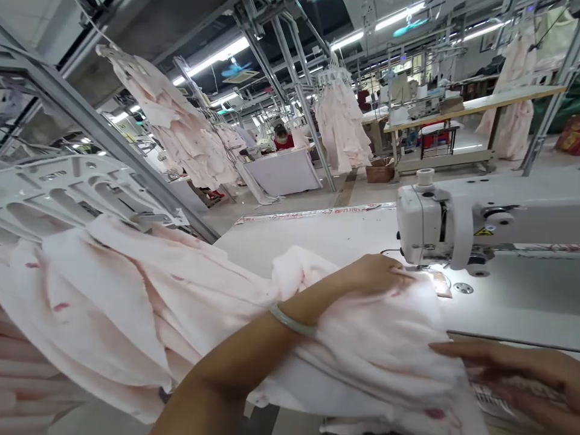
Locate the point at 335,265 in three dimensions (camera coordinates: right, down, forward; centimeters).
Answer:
(9.0, 12.6, 37.1)

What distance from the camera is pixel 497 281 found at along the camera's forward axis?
11.11 inches

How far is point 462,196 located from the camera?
5.77 inches

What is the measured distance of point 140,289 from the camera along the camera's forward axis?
0.909 ft

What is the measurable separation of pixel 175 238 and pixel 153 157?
5.172m

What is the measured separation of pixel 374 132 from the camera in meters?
3.039

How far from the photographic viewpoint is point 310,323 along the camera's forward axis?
0.246 metres

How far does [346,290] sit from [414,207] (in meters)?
0.165

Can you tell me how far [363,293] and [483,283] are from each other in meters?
0.183

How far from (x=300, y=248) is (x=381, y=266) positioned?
199 millimetres

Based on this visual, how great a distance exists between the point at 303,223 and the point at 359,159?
2075 millimetres

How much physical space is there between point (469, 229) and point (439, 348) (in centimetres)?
15.9

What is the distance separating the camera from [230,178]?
2752 millimetres

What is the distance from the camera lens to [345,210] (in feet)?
1.988

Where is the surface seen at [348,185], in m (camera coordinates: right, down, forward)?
(0.805, -0.583, 2.571)

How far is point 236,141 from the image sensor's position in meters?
2.639

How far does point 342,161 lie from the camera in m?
2.199

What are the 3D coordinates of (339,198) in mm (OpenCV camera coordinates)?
(620, -320, 2341)
